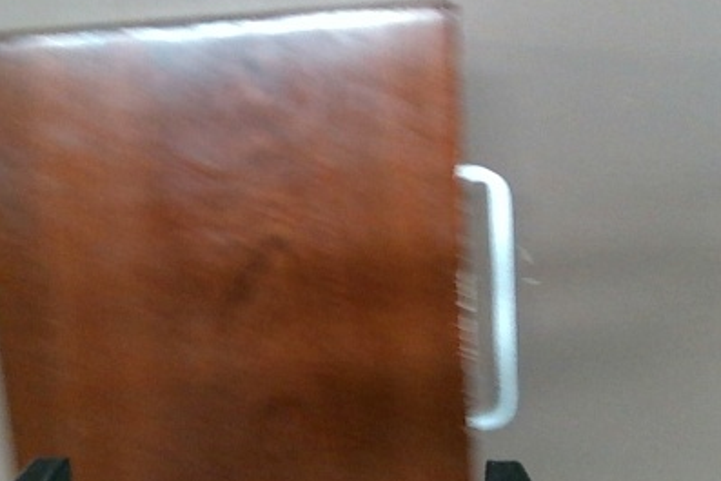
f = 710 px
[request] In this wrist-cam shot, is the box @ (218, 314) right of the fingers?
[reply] No.
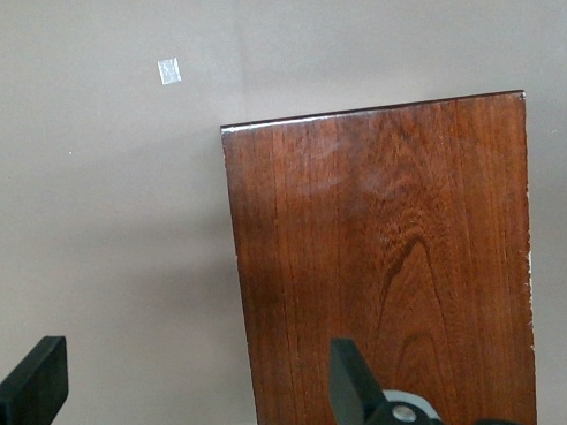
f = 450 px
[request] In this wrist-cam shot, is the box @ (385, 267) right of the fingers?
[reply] Yes.
